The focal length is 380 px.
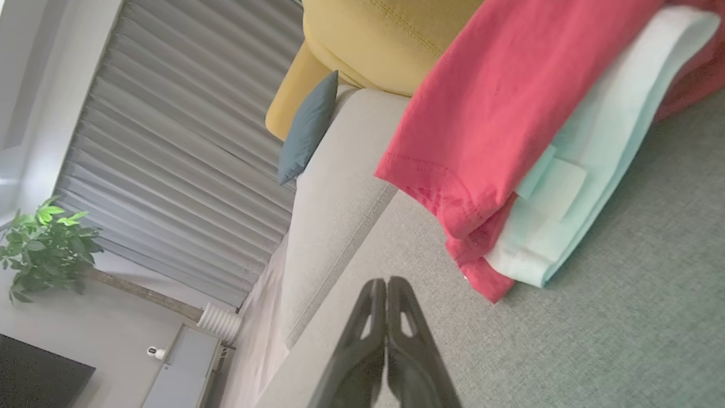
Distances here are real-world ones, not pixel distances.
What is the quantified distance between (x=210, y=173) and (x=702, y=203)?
13.272 ft

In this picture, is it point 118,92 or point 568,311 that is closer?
point 568,311

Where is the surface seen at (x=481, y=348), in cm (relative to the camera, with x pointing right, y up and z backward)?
(6.3, -7.6, -18.8)

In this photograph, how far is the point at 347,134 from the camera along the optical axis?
108.6 cm

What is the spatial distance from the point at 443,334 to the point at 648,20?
17.4 cm

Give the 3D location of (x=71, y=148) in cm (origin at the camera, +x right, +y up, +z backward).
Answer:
(-267.2, 50.0, -364.0)

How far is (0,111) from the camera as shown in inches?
120.20

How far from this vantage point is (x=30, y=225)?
10.073 ft

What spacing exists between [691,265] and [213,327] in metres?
3.783

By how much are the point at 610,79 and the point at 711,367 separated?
0.360ft

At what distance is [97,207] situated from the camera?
12.534 ft

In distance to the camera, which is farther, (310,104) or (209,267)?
(209,267)

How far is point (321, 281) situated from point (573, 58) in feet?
1.951

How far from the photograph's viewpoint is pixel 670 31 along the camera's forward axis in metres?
0.129

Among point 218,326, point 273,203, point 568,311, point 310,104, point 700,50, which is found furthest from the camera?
point 273,203

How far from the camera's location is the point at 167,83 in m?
3.578

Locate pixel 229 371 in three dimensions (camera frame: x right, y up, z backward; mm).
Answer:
(-1090, -1363, -2957)

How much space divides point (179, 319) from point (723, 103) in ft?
13.023

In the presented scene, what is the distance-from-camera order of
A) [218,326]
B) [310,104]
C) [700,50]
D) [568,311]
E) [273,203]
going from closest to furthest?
[700,50] → [568,311] → [310,104] → [218,326] → [273,203]

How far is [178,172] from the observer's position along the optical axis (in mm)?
3799

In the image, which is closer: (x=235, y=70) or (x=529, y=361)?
(x=529, y=361)

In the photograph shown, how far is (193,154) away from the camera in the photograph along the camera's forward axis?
377.0cm

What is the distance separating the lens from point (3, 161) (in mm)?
3353
